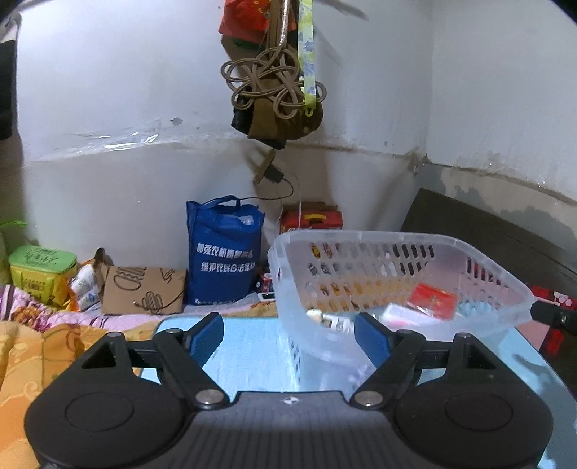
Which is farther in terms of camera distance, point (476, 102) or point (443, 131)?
point (443, 131)

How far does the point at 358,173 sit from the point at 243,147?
0.509 m

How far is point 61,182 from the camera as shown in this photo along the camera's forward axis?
64.1 centimetres

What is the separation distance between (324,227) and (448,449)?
1059mm

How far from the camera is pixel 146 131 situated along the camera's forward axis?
0.716m

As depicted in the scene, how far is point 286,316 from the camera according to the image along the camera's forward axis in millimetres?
181

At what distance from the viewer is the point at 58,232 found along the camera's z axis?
0.695m

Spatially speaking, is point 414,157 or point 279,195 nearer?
point 279,195

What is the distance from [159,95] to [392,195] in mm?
1088

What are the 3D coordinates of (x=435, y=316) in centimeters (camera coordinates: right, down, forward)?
(15.3, 6.3, 24.3)

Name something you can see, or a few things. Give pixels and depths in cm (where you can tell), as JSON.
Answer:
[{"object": "small tube", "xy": [330, 319]}, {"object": "red box", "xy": [433, 299], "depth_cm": 26.5}, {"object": "red carton", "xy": [312, 220], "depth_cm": 105.6}, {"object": "clear plastic basket", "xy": [480, 260]}, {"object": "brown paper bag", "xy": [144, 292], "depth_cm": 82.1}, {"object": "green box", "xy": [42, 271]}]

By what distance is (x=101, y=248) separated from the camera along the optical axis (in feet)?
2.553

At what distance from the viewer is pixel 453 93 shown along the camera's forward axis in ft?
3.068

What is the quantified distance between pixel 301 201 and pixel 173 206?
1.607 ft

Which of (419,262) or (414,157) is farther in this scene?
(414,157)

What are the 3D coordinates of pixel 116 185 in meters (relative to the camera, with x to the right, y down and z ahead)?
(-0.567, -0.233, 0.739)

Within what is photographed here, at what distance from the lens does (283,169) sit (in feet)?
3.067

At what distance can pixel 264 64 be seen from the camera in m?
0.593
